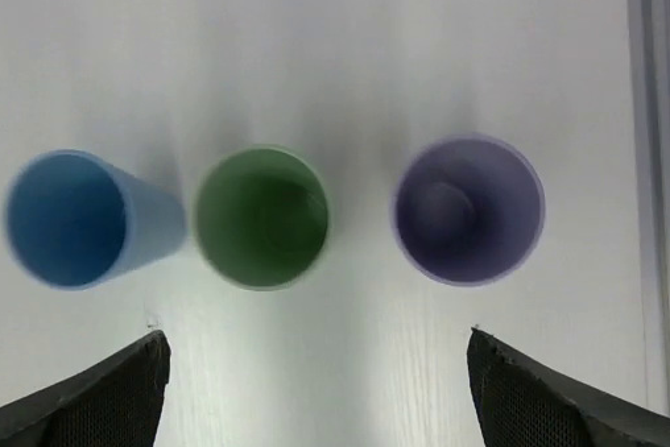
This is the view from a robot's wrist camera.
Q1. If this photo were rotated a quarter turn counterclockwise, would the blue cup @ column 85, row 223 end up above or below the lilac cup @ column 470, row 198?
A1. Below.

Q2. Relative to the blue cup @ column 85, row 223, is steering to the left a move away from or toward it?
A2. Toward.

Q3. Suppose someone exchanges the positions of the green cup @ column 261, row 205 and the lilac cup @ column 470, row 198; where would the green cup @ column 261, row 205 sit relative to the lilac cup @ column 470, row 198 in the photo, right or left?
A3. Right.

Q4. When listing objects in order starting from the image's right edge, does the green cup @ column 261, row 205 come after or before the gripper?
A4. After.

